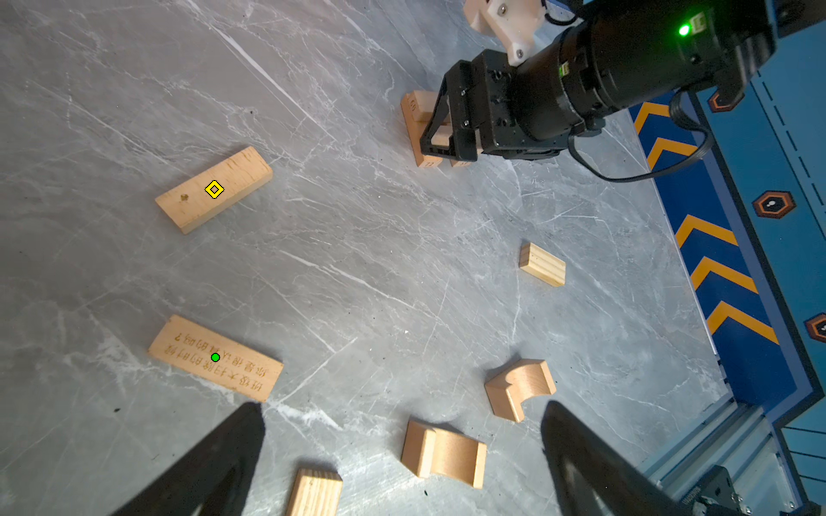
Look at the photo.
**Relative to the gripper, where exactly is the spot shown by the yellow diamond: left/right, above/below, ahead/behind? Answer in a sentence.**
The spot shown by the yellow diamond is 5.3 in to the left, 1.2 in up and 5.8 in forward.

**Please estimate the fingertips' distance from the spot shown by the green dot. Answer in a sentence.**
The spot shown by the green dot is 5.9 in away.

